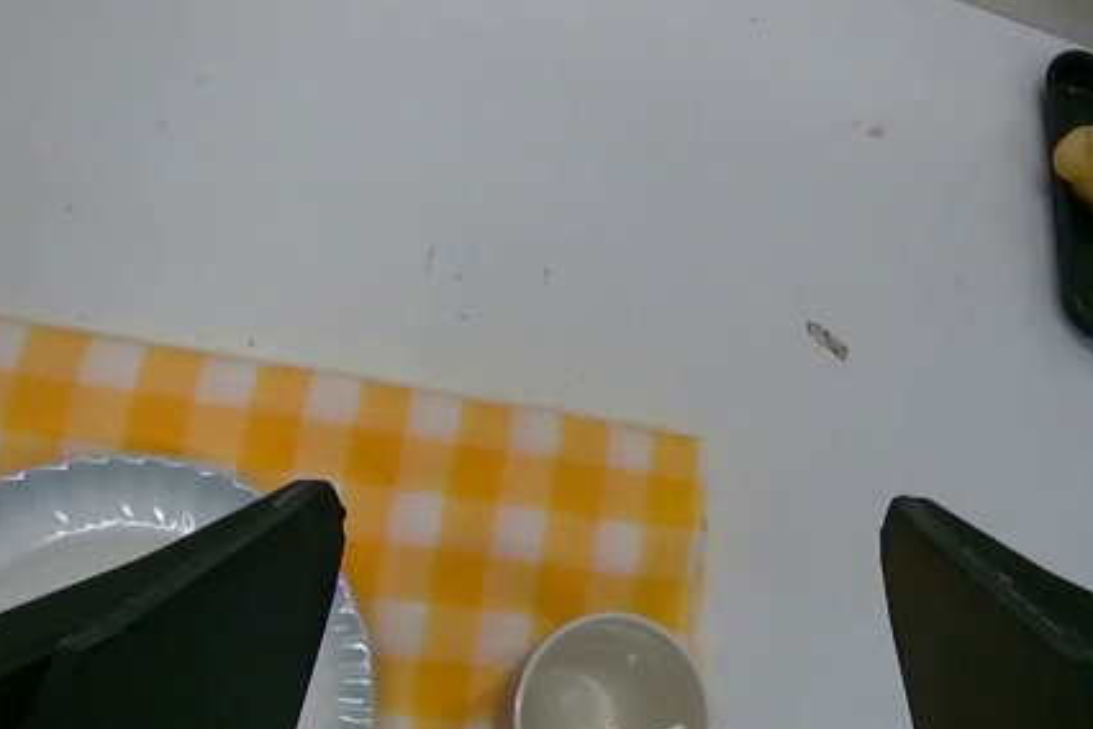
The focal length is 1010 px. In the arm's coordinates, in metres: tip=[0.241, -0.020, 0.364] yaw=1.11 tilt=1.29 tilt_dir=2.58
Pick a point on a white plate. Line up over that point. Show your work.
White plate: pixel (39, 530)
Going straight down, the gripper lands at: (388, 709)
Offset right in the picture ≈ -0.153 m
Offset up in the picture ≈ 0.065 m
Picture right, in the arm's axes = (cos(yaw), sin(yaw)) = (cos(1.11), sin(1.11)) = (0.445, 0.896)
Picture up, in the arm's axes = (-sin(yaw), cos(yaw)) = (-0.896, 0.445)
Move = offset right × picture right + offset up × picture up = -0.153 × (0.445, 0.896) + 0.065 × (-0.896, 0.445) = (-0.126, -0.108) m
Target = tip + move = (0.241, -0.020) + (-0.126, -0.108) = (0.115, -0.128) m
Distance to move = √((-0.126)² + (-0.108)²) = 0.166 m
Lined up before the move (within 0.02 m)? 0.166 ≥ 0.02, so no
